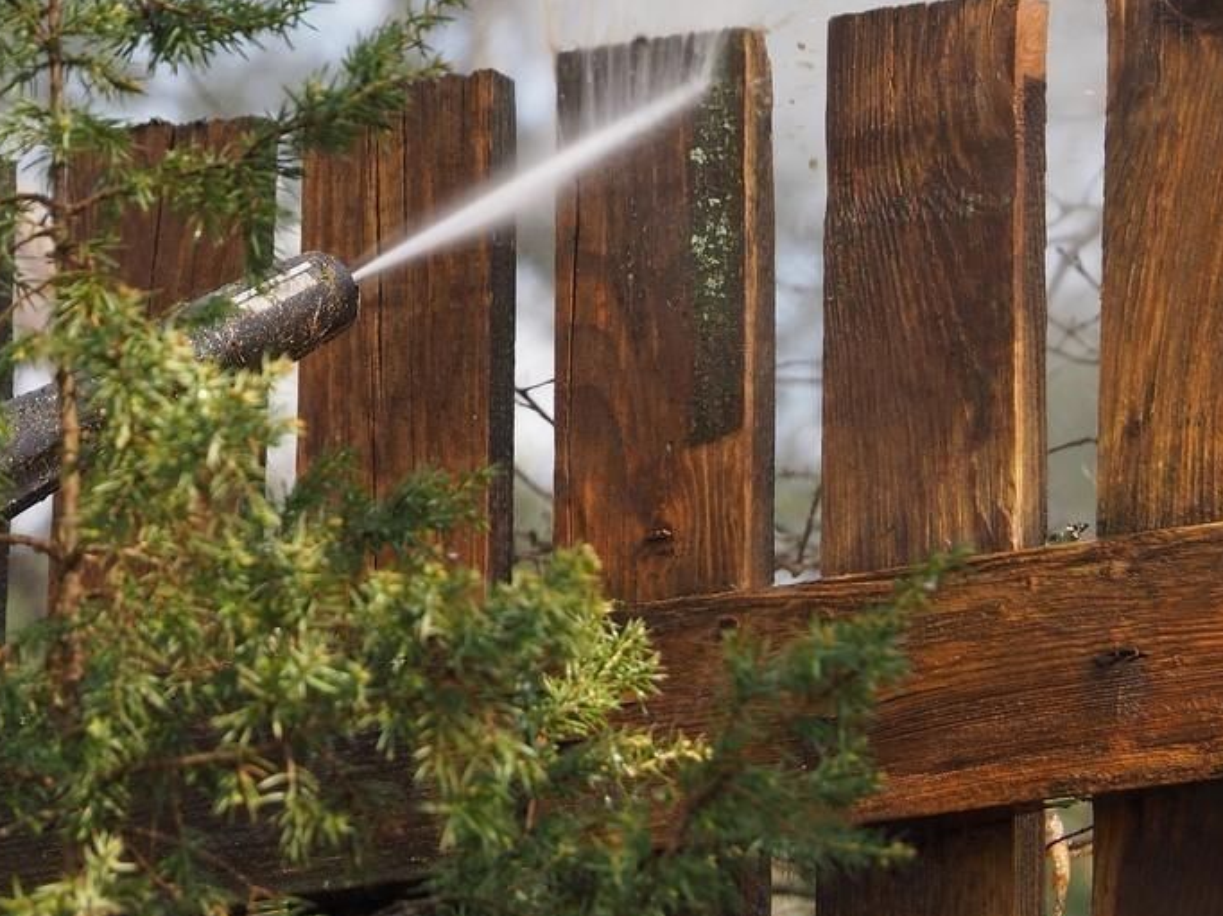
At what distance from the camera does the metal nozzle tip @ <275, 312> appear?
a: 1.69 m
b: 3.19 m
a
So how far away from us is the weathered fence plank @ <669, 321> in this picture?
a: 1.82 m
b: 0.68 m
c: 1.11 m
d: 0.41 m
a
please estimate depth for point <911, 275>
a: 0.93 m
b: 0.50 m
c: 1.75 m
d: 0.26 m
c
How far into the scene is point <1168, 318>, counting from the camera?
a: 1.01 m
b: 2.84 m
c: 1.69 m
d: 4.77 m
c
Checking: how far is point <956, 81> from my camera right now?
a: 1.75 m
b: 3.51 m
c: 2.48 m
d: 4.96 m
a
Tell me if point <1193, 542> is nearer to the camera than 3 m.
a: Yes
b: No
a
